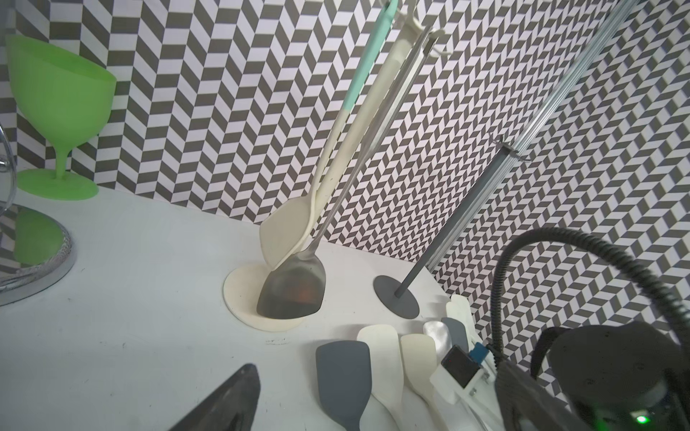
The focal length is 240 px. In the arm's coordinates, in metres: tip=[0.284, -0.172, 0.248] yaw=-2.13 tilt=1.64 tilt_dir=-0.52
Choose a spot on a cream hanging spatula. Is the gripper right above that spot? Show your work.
Cream hanging spatula: pixel (283, 235)
Spot straight below the gripper: below the image
Offset right in the image ≈ -0.068 m
Offset up in the image ≈ 0.237 m
Image right, in the arm's axes = (cos(yaw), sin(yaw)) = (cos(-2.13), sin(-2.13)) = (-0.531, -0.848)
Image up, in the arm's axes = (-sin(yaw), cos(yaw)) = (0.848, -0.531)
Move = offset right · image right + offset up · image up = -0.068 · (-0.531, -0.848) + 0.237 · (0.848, -0.531) = (0.237, -0.068) m
New position = tip + move = (0.284, -0.172) + (0.237, -0.068) = (0.521, -0.240) m
Length of the move = √(0.237² + (-0.068)²) = 0.247 m
Lined up (within 0.02 m)? 0.247 ≥ 0.02, so no
